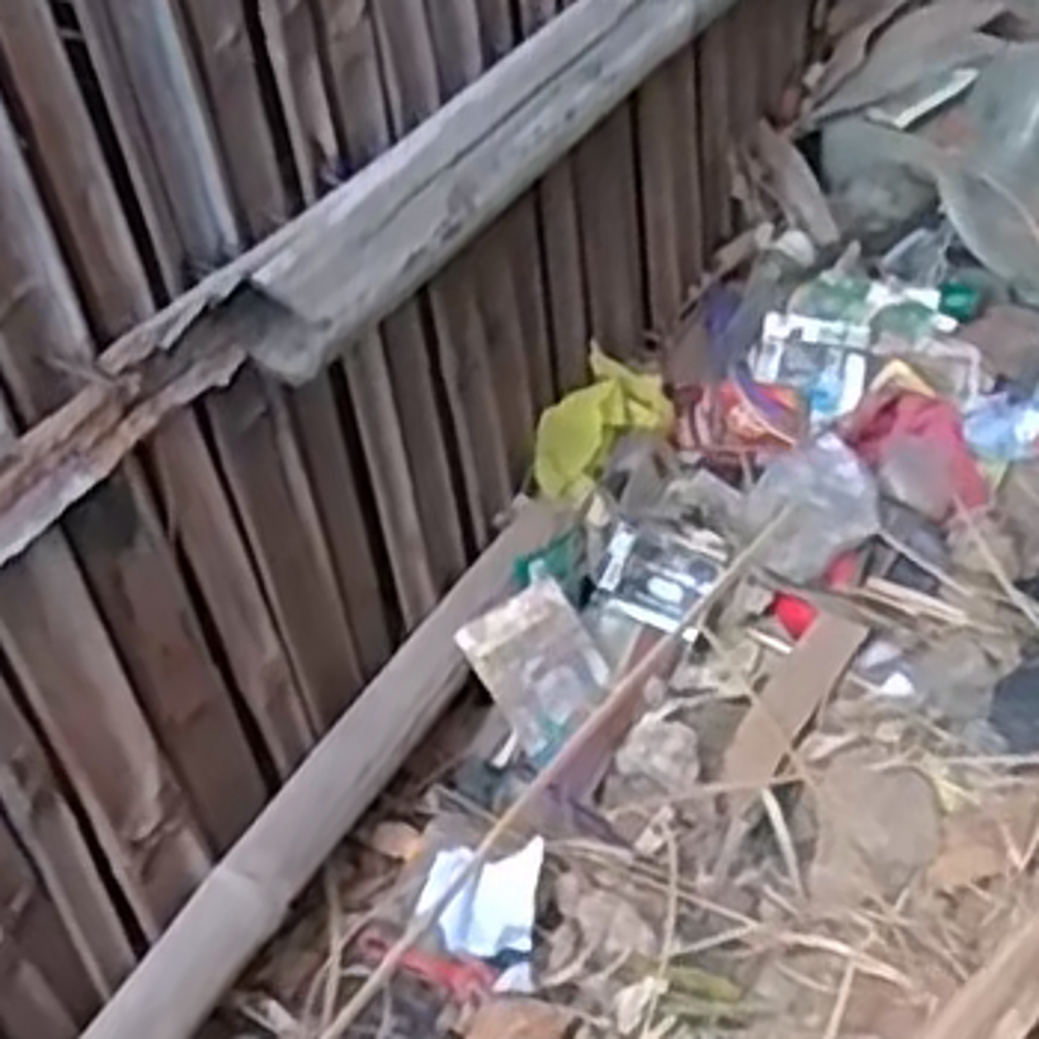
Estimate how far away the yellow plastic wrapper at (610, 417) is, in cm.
108.9
